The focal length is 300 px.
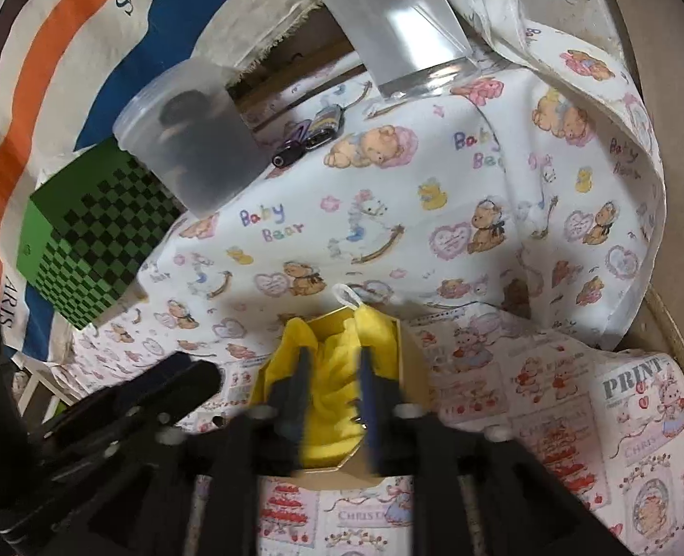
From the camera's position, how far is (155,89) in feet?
0.45

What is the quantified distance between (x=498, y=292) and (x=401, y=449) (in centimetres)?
17.1

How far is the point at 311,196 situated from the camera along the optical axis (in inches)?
6.30

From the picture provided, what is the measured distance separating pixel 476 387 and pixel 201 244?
0.21 metres

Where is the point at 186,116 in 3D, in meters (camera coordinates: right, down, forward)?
(-0.102, -0.106, 0.155)

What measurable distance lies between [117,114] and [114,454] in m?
0.31

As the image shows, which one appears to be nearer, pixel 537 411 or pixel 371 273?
pixel 537 411

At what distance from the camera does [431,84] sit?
14.6 cm

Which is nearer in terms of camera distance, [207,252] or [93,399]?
[93,399]

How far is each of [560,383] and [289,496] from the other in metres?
0.19

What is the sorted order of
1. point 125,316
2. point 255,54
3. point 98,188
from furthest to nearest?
point 125,316
point 98,188
point 255,54

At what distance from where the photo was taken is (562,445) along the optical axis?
0.362ft

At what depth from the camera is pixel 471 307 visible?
0.21 m

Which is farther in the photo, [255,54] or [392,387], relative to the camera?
[255,54]

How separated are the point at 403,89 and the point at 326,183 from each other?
8.6 cm

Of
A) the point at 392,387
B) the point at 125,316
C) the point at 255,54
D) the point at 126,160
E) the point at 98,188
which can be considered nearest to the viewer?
the point at 392,387

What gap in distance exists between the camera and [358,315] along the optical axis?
164 mm

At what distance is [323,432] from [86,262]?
23.3 centimetres

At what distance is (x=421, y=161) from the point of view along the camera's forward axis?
0.14 meters

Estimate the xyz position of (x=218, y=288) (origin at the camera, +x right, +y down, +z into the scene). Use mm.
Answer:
(-100, 8, 225)

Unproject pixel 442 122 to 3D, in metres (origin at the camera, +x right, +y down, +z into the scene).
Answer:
(0.050, -0.077, 0.127)

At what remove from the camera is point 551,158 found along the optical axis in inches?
4.95

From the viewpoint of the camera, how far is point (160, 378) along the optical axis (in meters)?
0.14
